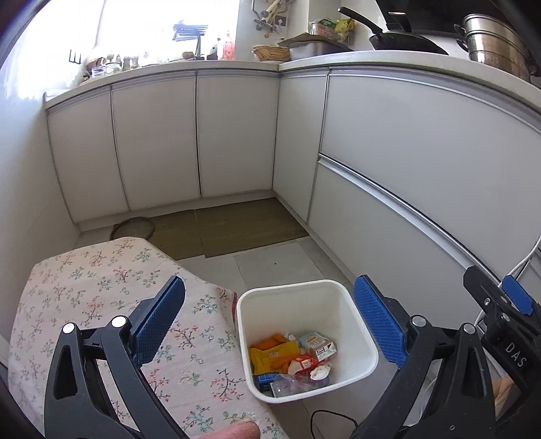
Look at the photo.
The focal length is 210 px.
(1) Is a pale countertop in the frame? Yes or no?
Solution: Yes.
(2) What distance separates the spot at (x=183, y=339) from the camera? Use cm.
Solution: 28.7cm.
